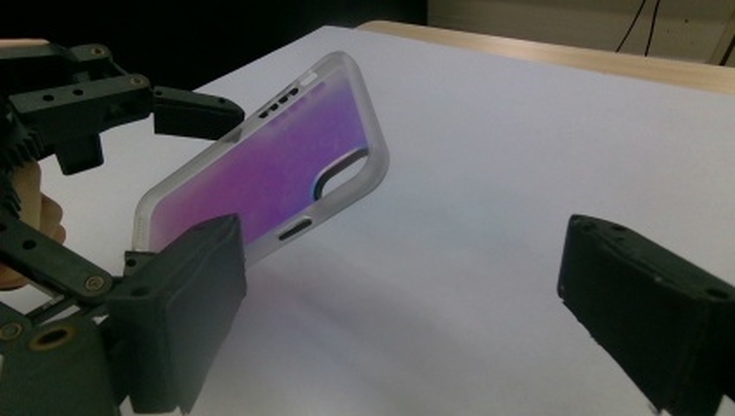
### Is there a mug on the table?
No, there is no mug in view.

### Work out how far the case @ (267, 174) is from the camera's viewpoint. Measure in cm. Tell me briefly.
Looks like 16.8 cm.

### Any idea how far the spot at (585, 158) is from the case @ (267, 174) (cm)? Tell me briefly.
About 22.6 cm.

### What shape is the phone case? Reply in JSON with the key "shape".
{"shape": "rounded rectangle"}

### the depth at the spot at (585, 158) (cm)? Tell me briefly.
Roughly 27.0 cm.

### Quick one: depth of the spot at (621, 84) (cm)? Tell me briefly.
About 33.2 cm.

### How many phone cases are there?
Just one

